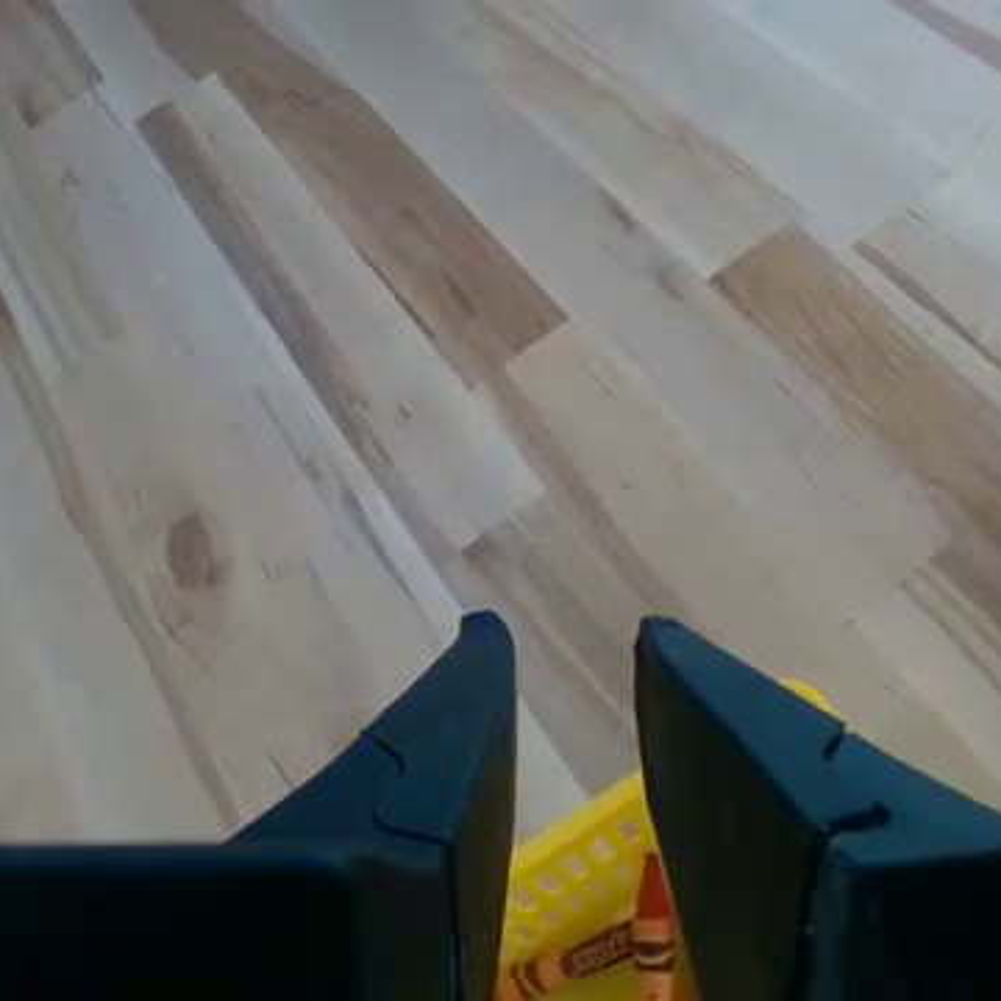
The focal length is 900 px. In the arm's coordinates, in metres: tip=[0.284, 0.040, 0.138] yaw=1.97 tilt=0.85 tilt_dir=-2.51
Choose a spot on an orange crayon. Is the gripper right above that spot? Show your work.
Orange crayon: pixel (649, 916)
Spot straight below the gripper: (685, 815)
Gap right in the image ≈ -0.008 m
Gap up in the image ≈ -0.025 m
Image right, in the arm's axes = (cos(yaw), sin(yaw)) = (cos(1.97), sin(1.97)) = (-0.389, 0.921)
Image up, in the arm's axes = (-sin(yaw), cos(yaw)) = (-0.921, -0.389)
Move = gap right * image right + gap up * image up = -0.008 * (-0.389, 0.921) + (-0.025) * (-0.921, -0.389) = (0.026, 0.002) m
Goal = tip + move = (0.284, 0.040) + (0.026, 0.002) = (0.310, 0.042) m
Length of the move = sqrt(0.026^2 + 0.002^2) = 0.026 m
Lined up (within 0.02 m)? 0.026 >= 0.02, so no
